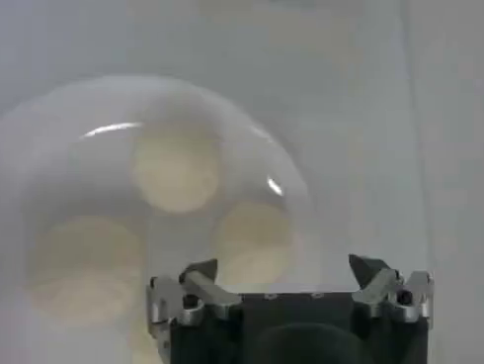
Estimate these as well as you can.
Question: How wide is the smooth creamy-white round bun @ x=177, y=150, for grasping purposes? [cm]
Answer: 7.9 cm

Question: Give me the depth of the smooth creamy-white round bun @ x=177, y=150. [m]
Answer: 0.298 m

